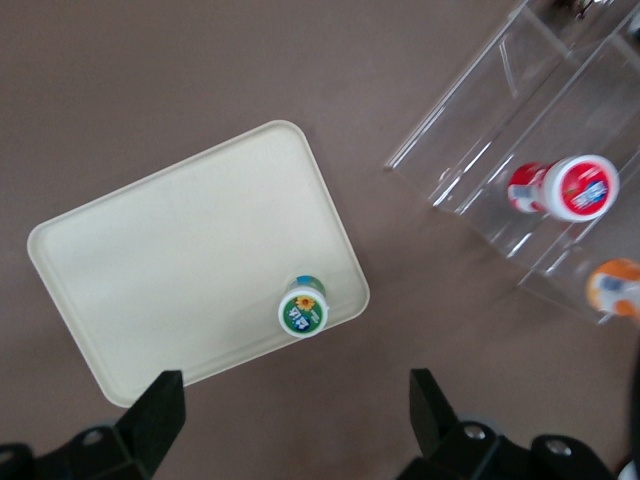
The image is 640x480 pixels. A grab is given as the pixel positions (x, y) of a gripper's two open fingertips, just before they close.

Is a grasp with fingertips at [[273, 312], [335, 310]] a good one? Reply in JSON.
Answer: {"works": true}

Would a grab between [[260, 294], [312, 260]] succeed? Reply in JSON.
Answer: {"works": false, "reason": "slips"}

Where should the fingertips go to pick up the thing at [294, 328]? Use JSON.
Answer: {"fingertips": [[272, 301], [335, 311]]}

